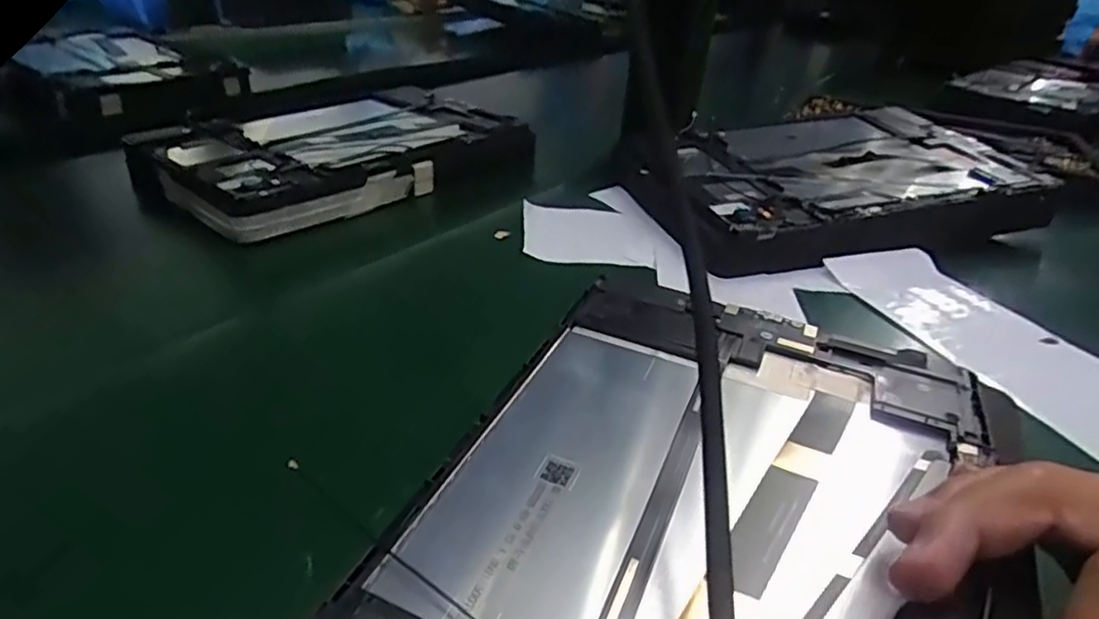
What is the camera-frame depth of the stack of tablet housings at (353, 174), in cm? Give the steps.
Edges: (144, 195), (531, 130)
Physical size parallel to the image plane ≈ 27.9 cm
Size in the image = sqrt((531 - 144)^2 + (195 - 130)^2) = 392 px
Focal length ≈ 650 px
Depth = focal length * physical size / size in the image = 650 * 27.9 / 392 = 46.3 cm
